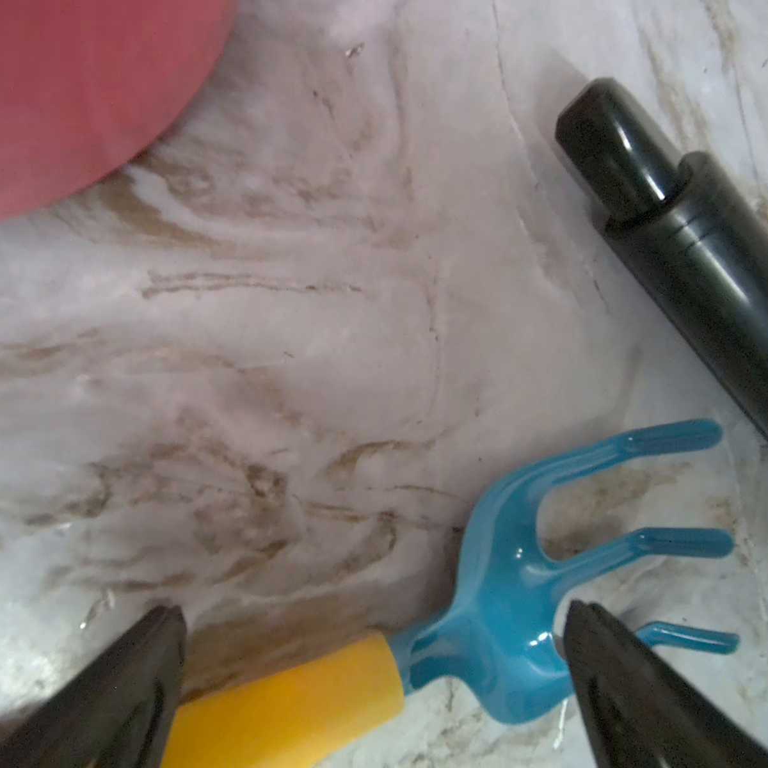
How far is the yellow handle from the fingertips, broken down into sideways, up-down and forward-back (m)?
left: 0.021 m / down: 0.020 m / back: 0.007 m
